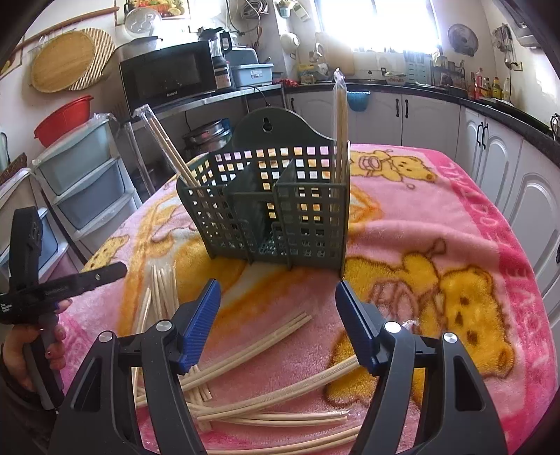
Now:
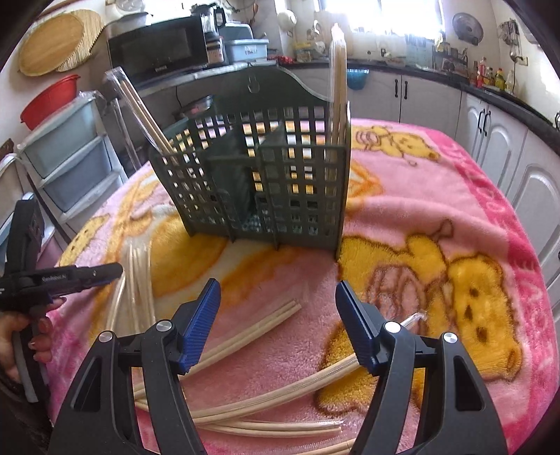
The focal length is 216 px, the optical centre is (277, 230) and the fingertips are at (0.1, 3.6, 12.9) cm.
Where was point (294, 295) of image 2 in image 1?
[306, 308]
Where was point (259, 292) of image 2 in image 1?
[275, 307]
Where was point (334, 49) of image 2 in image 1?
[336, 92]
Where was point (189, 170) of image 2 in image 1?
[213, 202]
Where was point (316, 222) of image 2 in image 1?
[323, 246]
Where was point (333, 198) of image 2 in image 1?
[337, 227]
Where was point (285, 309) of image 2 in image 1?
[297, 320]
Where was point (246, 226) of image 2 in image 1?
[262, 250]
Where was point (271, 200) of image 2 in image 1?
[285, 229]
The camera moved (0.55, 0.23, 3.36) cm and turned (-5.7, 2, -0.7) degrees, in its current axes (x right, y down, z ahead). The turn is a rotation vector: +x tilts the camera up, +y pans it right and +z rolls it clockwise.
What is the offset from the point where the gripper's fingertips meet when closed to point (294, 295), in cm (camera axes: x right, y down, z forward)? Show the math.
Match in image 1: (306, 308)
Lens distortion: too large to triangulate
Depth ≈ 16.9 cm
Right of the camera ≈ 1.4 cm
Down from the camera ≈ 5.3 cm
Offset = (right, down, depth) - fingertips = (1.4, 5.3, 16.9) - (0.1, 3.6, 12.9) = (1.3, 1.7, 4.0) cm
Between the fingers? no
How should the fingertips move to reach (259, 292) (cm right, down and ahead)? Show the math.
Match in image 1: (275, 307)
Lens distortion: small
Corrected for the turn = (275, 307) rotated by (5.7, -2, 0.7) degrees = (267, 284)
Shift in x = 267 - 259 = 8 px, too small to triangulate
Depth ≈ 17.6 cm
Right of the camera ≈ -1.6 cm
Down from the camera ≈ 5.3 cm
Offset = (right, down, depth) - fingertips = (-1.6, 5.3, 17.6) - (0.1, 3.6, 12.9) = (-1.7, 1.7, 4.7) cm
Between the fingers? no
